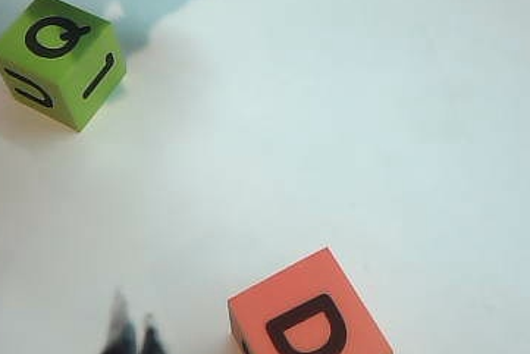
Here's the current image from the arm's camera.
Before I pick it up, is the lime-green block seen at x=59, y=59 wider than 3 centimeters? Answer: yep
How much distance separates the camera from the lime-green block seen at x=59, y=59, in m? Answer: 0.368 meters
